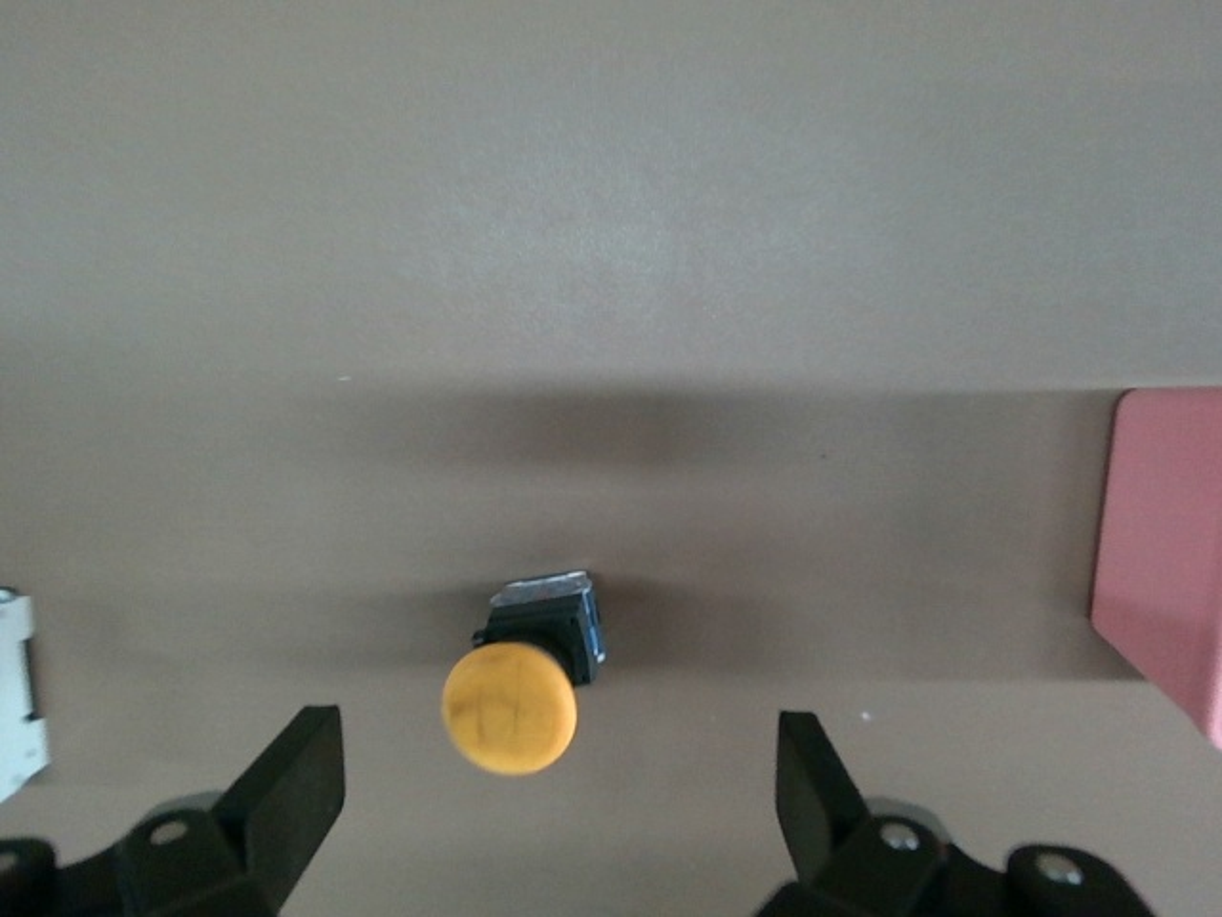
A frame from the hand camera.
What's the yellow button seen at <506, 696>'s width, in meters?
about 0.038 m
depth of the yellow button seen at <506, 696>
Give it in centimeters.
about 20.7 cm
